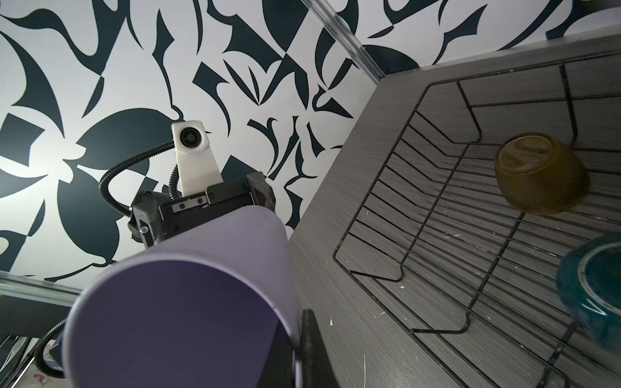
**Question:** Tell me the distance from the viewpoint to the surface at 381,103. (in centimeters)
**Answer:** 65.6 centimeters

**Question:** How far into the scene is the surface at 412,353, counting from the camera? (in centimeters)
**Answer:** 33.3 centimeters

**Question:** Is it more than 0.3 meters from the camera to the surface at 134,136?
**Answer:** Yes

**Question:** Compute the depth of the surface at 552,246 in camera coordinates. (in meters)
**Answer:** 0.264 meters

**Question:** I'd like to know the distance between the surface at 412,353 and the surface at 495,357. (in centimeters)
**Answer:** 10.4 centimeters

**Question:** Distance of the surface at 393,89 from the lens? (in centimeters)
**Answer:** 63.4 centimeters

